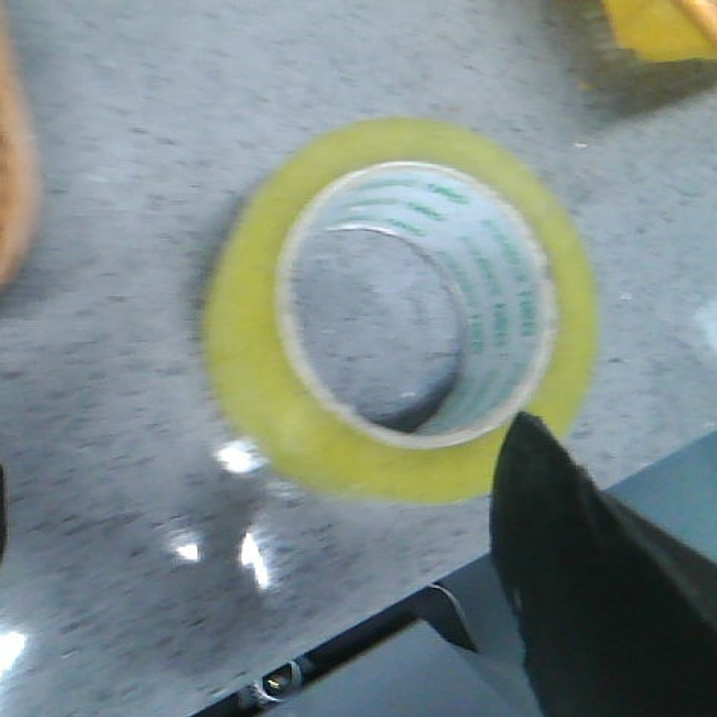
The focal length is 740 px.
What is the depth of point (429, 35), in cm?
28.6
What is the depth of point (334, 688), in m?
0.223
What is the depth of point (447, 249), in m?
0.252
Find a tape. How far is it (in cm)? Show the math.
Pixel: (435, 186)
Endpoints: (209, 288), (596, 329)
Size in pixels = √((596 − 209)² + (329 − 288)²) = 389 px
Physical size ≈ 11.3 cm
Distance from the camera = focal length × physical size ÷ size in pixels = 740 × 11.3 ÷ 389 = 21.5 cm
